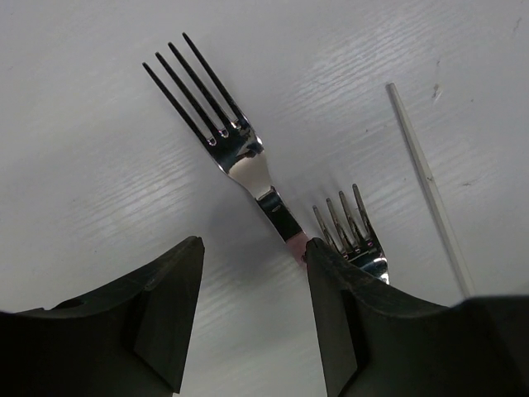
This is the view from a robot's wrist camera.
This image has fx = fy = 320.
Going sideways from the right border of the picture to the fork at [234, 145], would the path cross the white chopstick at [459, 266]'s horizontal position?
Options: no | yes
yes
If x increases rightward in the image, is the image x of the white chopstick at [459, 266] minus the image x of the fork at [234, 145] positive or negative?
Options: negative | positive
positive
